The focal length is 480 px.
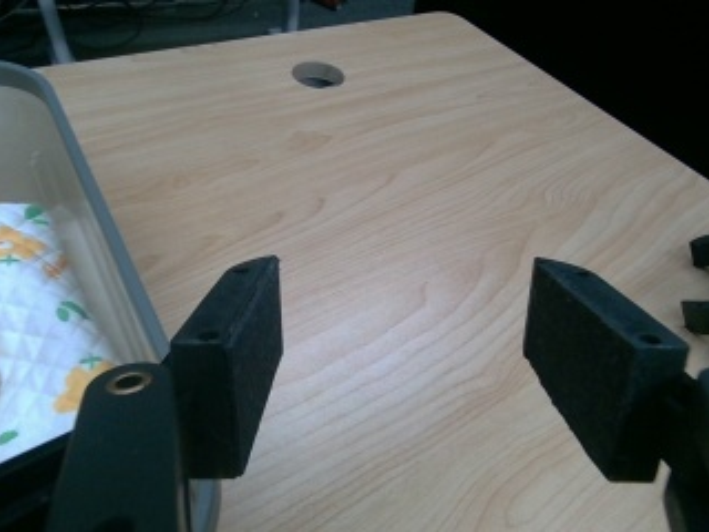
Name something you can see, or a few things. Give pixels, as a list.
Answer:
- grey bin (100, 240)

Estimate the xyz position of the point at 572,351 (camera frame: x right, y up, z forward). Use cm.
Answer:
(3.9, -1.5, 8.4)

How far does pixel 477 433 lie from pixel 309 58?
0.379 metres

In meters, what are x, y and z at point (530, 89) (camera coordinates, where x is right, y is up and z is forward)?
(0.184, 0.184, 0.498)

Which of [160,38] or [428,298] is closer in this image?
[428,298]

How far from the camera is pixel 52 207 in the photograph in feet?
0.935

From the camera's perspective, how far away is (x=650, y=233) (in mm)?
372

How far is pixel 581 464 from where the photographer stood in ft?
0.797

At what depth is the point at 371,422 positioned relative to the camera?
0.790 ft

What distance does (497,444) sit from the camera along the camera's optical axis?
243mm

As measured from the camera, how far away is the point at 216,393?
0.071 metres

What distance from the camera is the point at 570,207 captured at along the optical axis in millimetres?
379

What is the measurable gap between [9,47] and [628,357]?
191.0 cm

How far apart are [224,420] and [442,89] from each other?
1.495 ft

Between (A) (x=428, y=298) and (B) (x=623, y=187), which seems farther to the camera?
(B) (x=623, y=187)

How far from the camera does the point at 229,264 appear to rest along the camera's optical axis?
0.954 ft

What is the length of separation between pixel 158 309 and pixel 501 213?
247 mm

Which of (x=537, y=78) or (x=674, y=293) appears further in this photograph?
(x=537, y=78)
